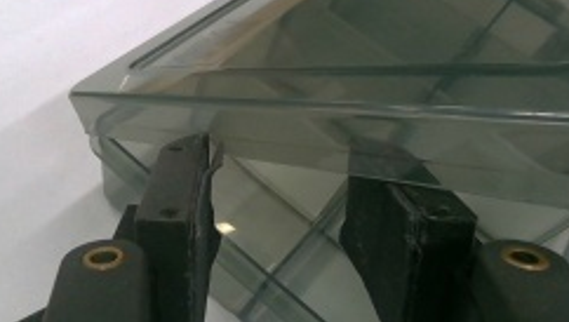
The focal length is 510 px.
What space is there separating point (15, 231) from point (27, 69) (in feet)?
0.232

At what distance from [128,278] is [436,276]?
0.047m

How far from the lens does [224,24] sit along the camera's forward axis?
0.737 feet

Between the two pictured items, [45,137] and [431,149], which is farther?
[45,137]

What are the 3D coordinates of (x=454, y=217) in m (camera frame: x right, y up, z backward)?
(0.026, -0.009, -0.081)

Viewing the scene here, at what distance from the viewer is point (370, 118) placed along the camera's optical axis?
0.084 m

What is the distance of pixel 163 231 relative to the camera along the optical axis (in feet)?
0.248

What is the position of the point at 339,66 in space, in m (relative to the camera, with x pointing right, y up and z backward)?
(0.022, 0.039, -0.218)

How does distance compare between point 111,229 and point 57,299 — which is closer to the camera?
point 57,299

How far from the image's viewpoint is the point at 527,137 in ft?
0.238

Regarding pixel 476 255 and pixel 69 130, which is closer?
pixel 476 255

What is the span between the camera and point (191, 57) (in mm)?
207

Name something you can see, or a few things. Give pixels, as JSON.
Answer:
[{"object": "lid", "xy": [436, 43]}]

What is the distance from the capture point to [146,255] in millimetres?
74

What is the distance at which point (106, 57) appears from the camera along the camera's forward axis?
0.676 feet

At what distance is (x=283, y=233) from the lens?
183mm

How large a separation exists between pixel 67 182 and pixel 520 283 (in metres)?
0.146

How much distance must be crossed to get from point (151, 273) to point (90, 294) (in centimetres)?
1.3
